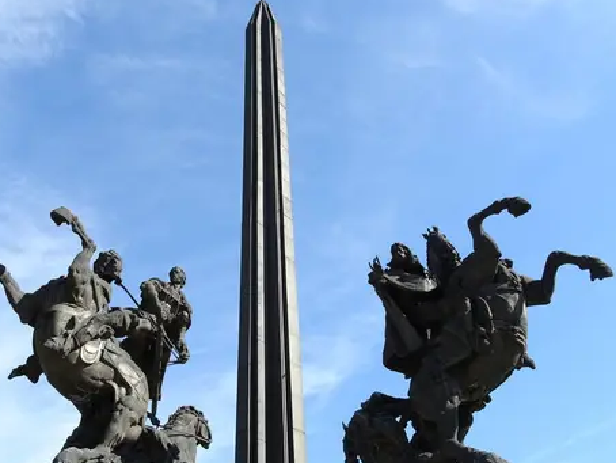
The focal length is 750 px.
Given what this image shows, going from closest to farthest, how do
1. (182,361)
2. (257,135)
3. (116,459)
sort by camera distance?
(116,459) → (182,361) → (257,135)

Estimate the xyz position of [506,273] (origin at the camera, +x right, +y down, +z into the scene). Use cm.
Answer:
(234, 50, 895)

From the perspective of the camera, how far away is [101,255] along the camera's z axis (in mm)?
9764

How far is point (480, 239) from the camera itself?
29.6 ft

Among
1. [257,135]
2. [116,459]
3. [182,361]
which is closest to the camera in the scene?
[116,459]

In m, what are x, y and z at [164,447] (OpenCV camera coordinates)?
(-1.67, 2.52, 8.67)

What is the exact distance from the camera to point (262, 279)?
35.4 feet

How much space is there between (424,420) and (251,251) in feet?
12.3

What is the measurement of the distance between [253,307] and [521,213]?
3848 millimetres

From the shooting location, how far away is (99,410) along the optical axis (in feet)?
28.5

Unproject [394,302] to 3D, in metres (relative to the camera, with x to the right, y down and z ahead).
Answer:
(1.07, 0.88, 9.36)

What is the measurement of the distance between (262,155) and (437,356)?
5.15 m

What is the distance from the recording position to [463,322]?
869 centimetres

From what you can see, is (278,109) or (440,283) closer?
(440,283)

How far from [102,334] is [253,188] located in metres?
4.08

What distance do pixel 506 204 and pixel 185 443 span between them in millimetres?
4774

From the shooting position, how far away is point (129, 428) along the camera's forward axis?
8.60m

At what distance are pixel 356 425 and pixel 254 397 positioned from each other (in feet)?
4.85

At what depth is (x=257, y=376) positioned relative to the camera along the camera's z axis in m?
9.75

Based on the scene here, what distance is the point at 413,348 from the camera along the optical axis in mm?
9092

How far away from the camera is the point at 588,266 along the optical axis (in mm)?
8739

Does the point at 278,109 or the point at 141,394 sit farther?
the point at 278,109
